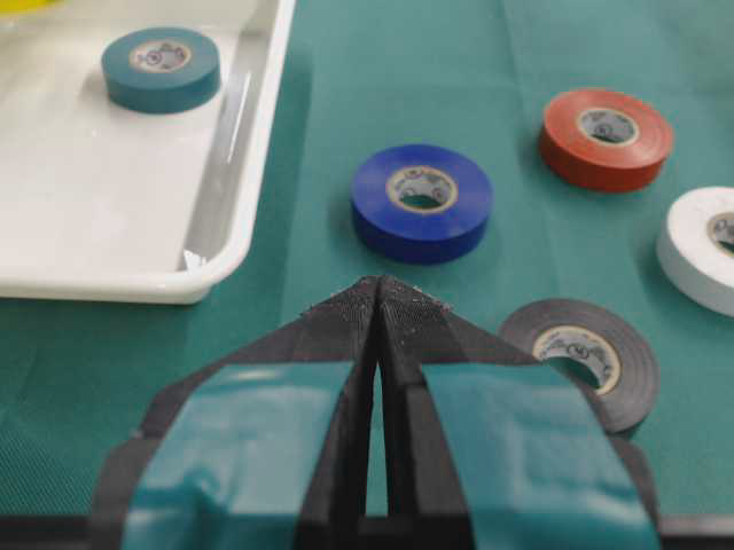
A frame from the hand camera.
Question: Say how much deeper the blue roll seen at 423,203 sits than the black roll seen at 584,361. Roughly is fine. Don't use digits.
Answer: Seven centimetres

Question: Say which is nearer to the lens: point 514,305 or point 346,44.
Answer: Point 514,305

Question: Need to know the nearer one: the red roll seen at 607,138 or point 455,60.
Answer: The red roll seen at 607,138

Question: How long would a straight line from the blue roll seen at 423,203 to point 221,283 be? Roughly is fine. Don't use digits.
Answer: Eleven centimetres

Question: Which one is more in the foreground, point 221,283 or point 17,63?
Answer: Point 221,283

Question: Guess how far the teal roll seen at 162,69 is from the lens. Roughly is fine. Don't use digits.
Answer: Forty-two centimetres

